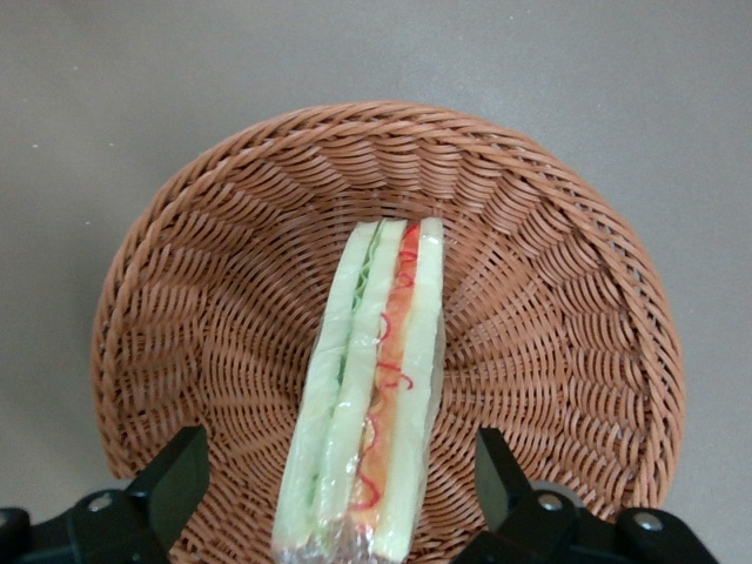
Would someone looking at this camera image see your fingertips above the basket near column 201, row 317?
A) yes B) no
B
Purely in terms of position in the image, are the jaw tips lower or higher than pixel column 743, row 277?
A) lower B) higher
A
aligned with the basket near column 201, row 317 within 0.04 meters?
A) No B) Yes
A
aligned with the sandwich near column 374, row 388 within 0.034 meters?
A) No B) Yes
B
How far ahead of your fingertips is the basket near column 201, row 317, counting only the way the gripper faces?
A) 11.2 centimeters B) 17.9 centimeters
A
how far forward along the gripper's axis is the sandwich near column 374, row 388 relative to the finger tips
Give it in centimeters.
1.4 centimeters
